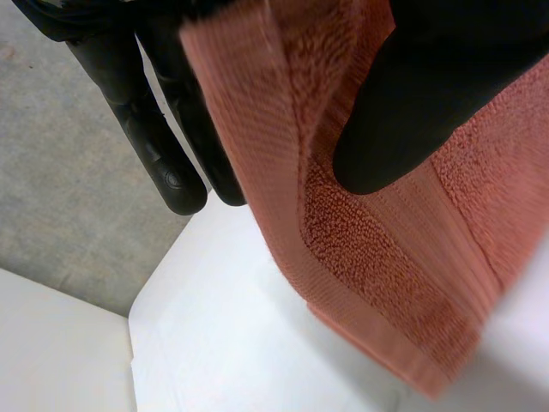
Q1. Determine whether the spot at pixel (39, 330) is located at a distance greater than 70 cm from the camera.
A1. No.

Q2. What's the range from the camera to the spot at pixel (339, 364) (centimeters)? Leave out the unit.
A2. 28.1

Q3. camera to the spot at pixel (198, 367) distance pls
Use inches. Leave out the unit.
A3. 16.3

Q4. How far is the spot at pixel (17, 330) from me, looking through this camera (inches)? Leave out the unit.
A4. 18.8

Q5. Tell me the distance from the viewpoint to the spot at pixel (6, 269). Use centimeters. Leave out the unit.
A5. 59.7

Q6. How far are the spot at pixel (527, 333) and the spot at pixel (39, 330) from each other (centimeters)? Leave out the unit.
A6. 60.3

